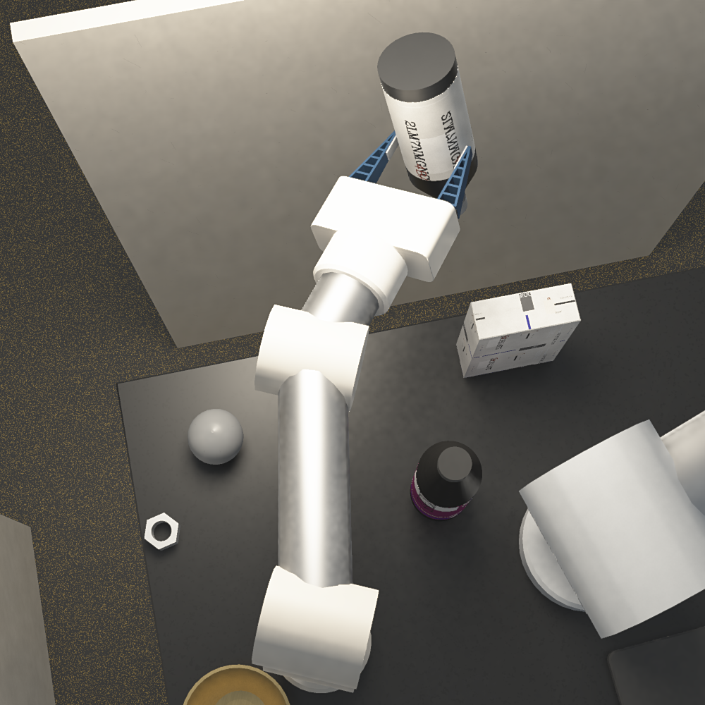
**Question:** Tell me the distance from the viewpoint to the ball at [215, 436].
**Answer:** Approximately 1.21 metres.

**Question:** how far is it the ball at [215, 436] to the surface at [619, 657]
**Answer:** Approximately 0.46 metres.

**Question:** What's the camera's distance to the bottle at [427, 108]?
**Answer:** Approximately 1.04 metres.

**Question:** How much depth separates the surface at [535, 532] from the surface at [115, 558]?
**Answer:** Approximately 0.93 metres.

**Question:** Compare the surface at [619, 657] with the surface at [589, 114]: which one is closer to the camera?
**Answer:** The surface at [619, 657].

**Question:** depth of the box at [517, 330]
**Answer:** Approximately 1.14 metres.

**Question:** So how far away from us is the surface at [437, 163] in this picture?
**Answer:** Approximately 1.10 metres.

